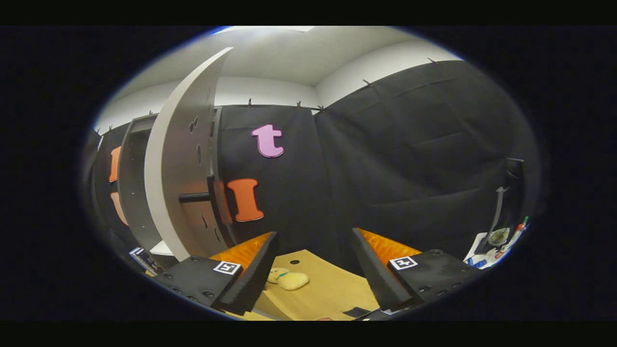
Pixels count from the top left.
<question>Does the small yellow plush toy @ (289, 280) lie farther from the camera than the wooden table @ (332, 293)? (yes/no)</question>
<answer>yes</answer>
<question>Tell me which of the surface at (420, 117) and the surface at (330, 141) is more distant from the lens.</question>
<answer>surface at (330, 141)</answer>
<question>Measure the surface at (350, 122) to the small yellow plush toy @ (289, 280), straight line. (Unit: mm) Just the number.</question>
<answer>1195</answer>
